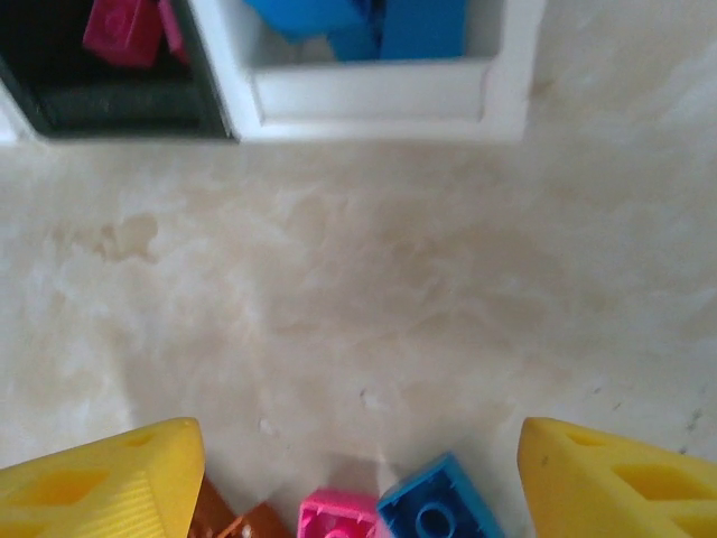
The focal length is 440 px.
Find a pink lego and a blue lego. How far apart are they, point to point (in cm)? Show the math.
Pink lego: pixel (336, 518), depth ≈ 16.9 cm
Blue lego: pixel (437, 516), depth ≈ 15.9 cm
Gap across the image ≈ 3.8 cm
Depth gap = 16.9 - 15.9 = 1.0 cm
Distance = √(gap across the image² + depth gap²) = √(3.8² + 1.0²) = 3.9 cm
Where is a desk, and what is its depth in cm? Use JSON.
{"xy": [359, 280], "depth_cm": 20.0}
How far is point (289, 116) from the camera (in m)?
0.180
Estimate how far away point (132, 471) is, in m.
0.067
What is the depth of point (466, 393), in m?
0.179
